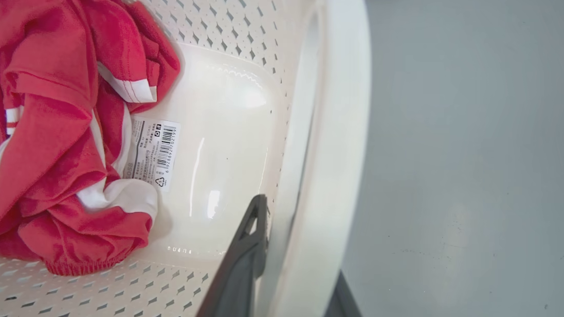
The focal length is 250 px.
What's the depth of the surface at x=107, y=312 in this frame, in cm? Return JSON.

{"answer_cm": 13.4}

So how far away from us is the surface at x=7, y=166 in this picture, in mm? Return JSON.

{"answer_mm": 132}

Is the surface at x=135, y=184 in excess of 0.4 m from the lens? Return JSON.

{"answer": false}

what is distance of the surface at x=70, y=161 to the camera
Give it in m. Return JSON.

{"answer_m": 0.143}

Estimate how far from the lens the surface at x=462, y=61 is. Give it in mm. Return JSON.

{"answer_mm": 193}

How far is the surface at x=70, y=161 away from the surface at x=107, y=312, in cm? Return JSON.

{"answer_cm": 9.1}

